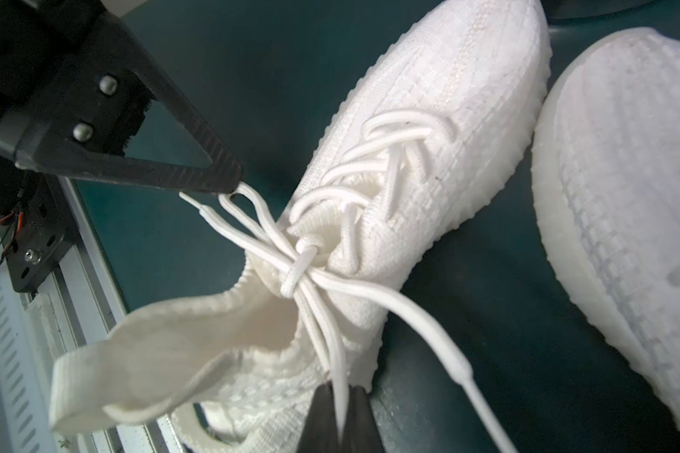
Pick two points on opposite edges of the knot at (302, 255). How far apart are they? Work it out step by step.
True span ≈ 2.8 cm
Opposite edges: (280, 293), (316, 234)
Apparent span = sqrt((316 - 280)^2 + (293 - 234)^2) = 69 px
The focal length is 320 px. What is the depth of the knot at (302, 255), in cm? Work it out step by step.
Distance from the camera = focal length * true span / apparent span = 320 * 2.8 / 69 = 13.0 cm
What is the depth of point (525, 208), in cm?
15.9
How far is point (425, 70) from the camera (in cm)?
15.5
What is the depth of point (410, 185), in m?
0.13
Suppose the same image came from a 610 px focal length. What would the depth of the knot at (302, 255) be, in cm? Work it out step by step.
Distance from the camera = focal length * true span / apparent span = 610 * 2.8 / 69 = 24.8 cm
